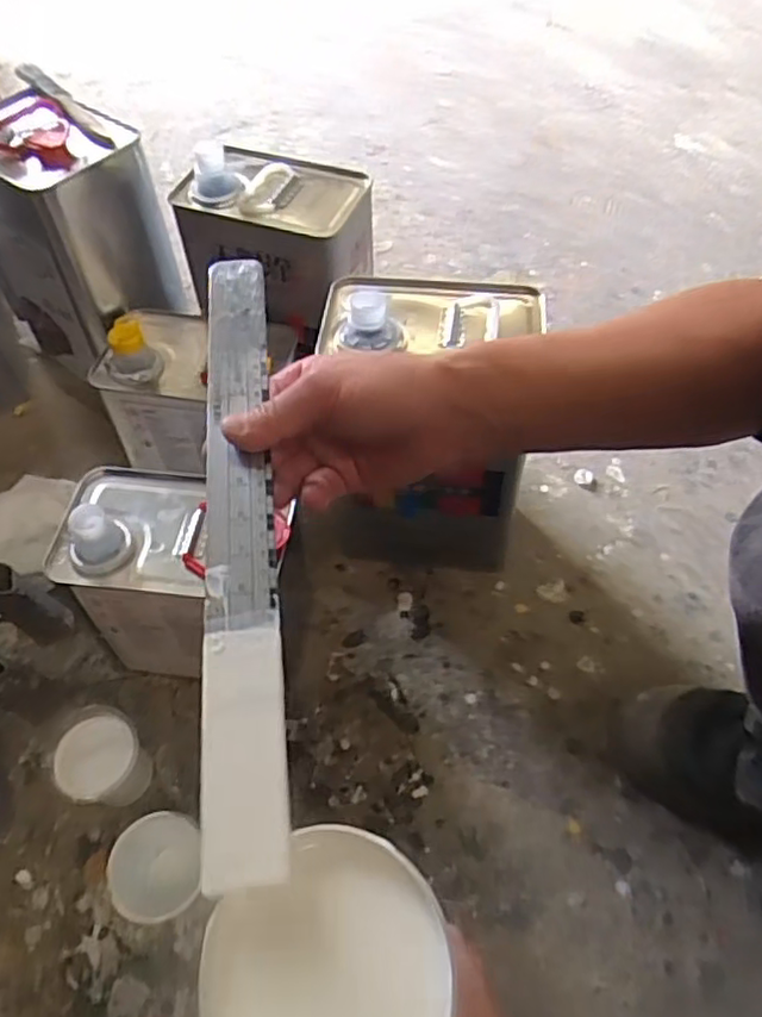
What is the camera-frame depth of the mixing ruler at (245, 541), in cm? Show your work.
Edge pixels: (245, 261), (245, 888)
Actual size parallel to the image plane: about 30.2 cm
Size in the image = 888 - 261 = 627 px
Focal length: about 740 px
Distance from the camera = focal length * actual size / size in the image = 740 * 30.2 / 627 = 35.6 cm
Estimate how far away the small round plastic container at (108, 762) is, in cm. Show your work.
Edge pixels: (103, 707), (103, 805)
Actual size parallel to the image plane: about 7.7 cm
Size in the image = 805 - 707 = 98 px
Distance from the camera = focal length * actual size / size in the image = 740 * 7.7 / 98 = 58.1 cm
